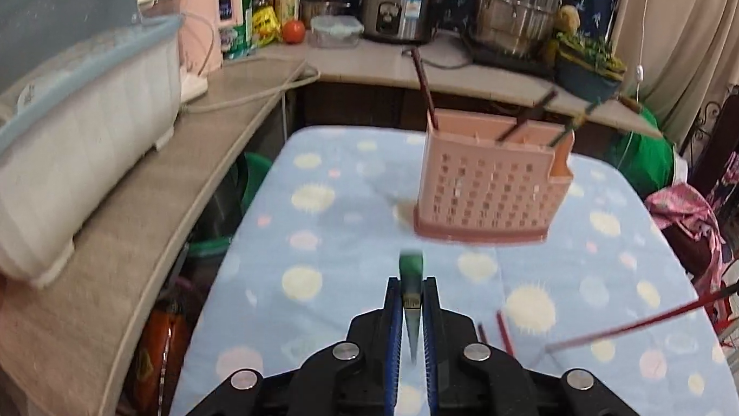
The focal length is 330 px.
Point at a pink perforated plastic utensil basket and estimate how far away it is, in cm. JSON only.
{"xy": [484, 192], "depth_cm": 37.3}
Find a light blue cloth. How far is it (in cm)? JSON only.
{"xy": [325, 231], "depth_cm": 40.7}
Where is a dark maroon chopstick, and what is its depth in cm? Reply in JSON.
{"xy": [421, 77], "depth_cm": 34.8}
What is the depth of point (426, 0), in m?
0.90
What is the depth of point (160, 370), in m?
0.33
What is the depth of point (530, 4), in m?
0.80
